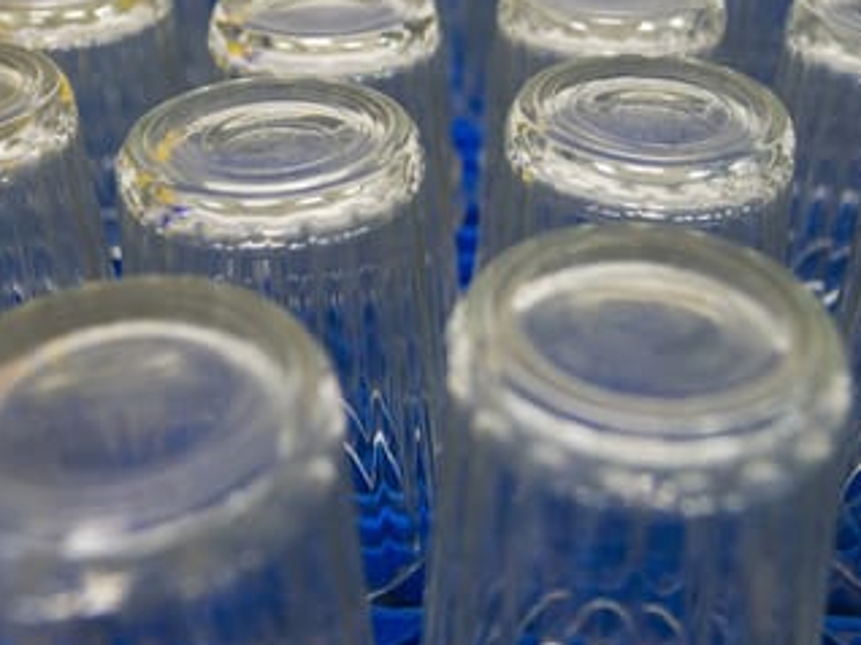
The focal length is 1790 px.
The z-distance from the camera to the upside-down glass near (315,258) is 12.9in.
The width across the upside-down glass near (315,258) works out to 2.3in.
